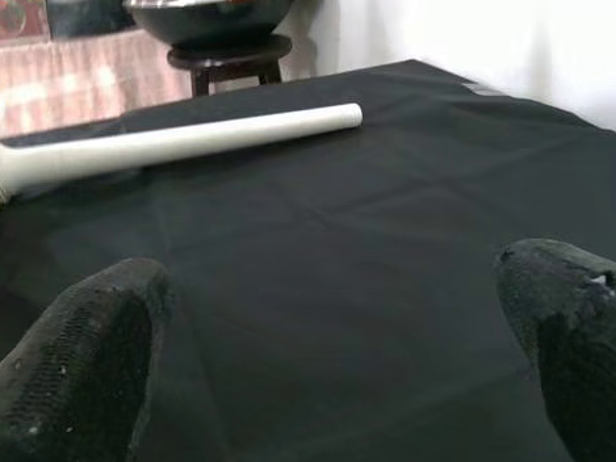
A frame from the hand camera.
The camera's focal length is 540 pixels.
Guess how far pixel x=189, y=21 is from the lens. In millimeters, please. 1029mm
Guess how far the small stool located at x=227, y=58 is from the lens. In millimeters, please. 1092mm
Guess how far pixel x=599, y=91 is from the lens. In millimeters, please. 567mm
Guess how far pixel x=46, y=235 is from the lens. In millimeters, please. 460mm
